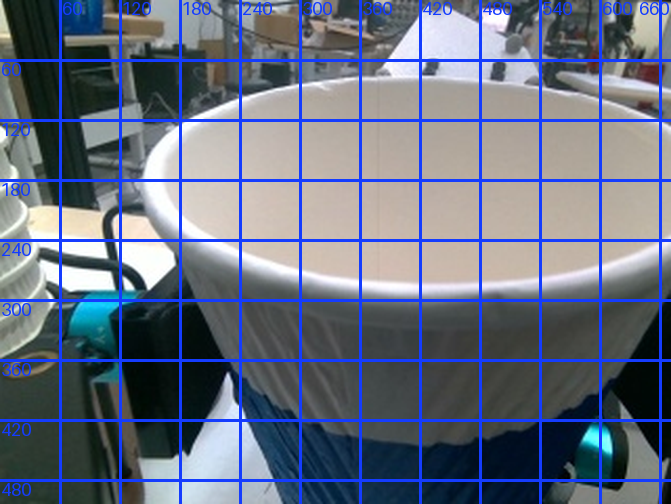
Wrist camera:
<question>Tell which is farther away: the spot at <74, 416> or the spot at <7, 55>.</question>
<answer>spot at <7, 55></answer>
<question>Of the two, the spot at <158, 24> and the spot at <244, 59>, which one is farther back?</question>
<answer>spot at <244, 59></answer>
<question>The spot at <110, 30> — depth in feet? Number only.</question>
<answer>7.2</answer>
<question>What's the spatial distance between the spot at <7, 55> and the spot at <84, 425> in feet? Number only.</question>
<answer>7.5</answer>
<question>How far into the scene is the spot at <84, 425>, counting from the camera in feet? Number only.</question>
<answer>0.2</answer>
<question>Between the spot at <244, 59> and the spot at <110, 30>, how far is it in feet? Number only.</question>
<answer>5.9</answer>
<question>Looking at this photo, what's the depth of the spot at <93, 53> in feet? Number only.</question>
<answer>8.7</answer>
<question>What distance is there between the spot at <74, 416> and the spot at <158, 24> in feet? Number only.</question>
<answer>9.1</answer>
